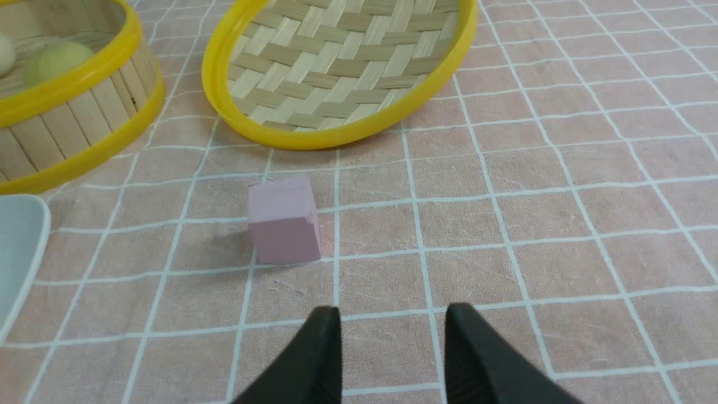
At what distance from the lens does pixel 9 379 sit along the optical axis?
247mm

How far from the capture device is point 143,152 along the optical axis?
377mm

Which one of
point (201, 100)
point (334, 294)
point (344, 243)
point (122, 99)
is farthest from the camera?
point (201, 100)

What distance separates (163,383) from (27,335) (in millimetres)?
87

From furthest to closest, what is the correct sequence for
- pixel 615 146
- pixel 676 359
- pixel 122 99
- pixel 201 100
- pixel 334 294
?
pixel 201 100
pixel 122 99
pixel 615 146
pixel 334 294
pixel 676 359

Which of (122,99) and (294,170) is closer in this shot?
(294,170)

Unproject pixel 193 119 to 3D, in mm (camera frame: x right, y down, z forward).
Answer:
(-139, -72, 405)

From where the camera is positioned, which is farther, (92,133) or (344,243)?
(92,133)

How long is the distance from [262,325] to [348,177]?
11.9 centimetres

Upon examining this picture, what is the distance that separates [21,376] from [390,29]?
339mm

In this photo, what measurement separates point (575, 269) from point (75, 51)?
0.407m

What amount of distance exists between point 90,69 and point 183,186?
0.334 feet

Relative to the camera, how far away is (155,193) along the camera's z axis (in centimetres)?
34.1

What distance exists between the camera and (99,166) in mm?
368

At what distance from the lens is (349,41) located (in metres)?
0.425

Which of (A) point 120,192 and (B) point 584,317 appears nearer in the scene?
(B) point 584,317

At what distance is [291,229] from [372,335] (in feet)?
0.227

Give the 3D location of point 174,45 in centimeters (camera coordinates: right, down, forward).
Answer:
(-19.4, -16.5, 51.0)

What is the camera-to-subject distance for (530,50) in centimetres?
44.1

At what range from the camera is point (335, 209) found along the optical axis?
31.5cm

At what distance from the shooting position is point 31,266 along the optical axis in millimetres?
268

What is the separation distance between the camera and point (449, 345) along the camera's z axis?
10.8 cm

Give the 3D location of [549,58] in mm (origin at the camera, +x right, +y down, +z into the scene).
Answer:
(151, -128, 429)
